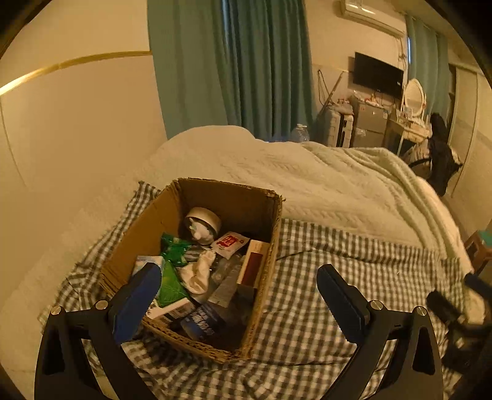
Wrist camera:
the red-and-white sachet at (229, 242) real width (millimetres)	59
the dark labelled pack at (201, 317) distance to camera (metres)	0.25
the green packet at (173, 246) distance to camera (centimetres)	34
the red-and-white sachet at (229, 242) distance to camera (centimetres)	35
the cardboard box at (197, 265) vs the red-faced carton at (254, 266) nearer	red-faced carton
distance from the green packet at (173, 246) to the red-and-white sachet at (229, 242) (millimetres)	109
